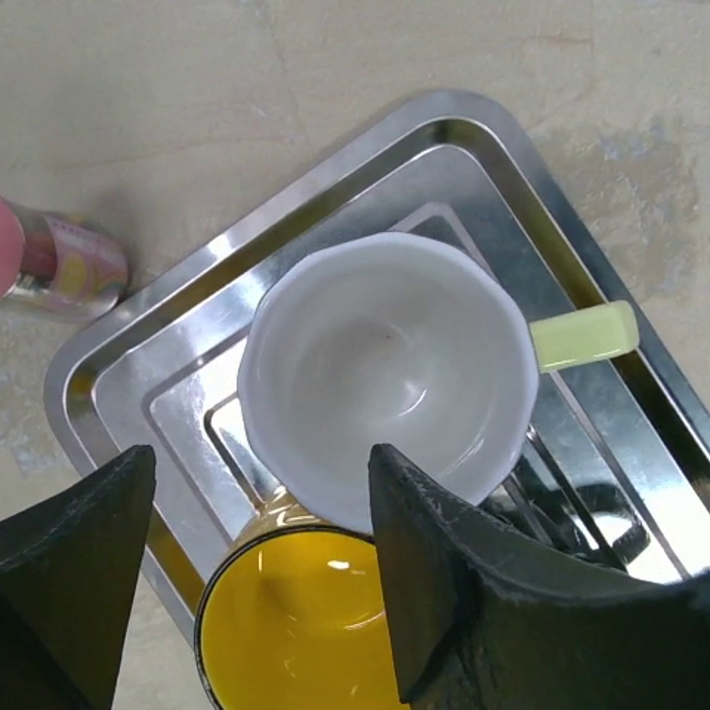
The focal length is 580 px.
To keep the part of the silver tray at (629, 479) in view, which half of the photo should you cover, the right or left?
left
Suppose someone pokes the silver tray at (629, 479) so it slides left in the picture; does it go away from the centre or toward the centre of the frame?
toward the centre
